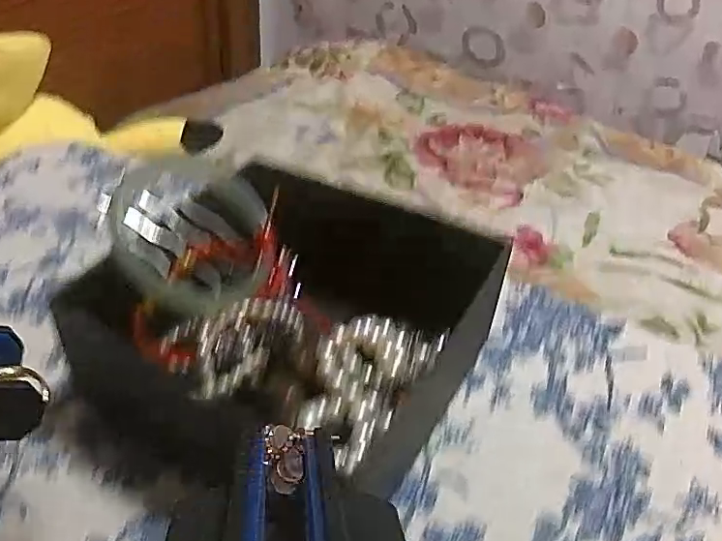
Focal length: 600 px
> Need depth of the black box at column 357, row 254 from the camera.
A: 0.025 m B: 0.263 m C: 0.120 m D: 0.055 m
B
